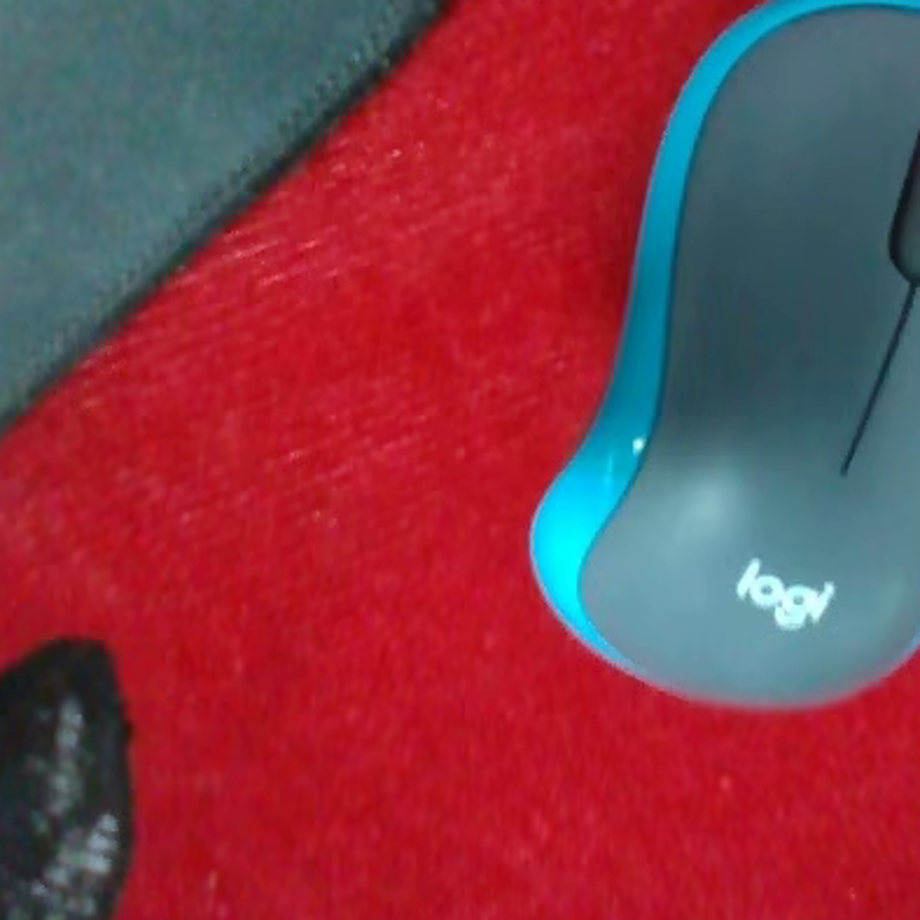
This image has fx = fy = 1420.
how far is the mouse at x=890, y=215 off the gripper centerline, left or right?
3.0 cm right, roughly.

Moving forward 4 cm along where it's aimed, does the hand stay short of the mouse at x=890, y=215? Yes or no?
Yes

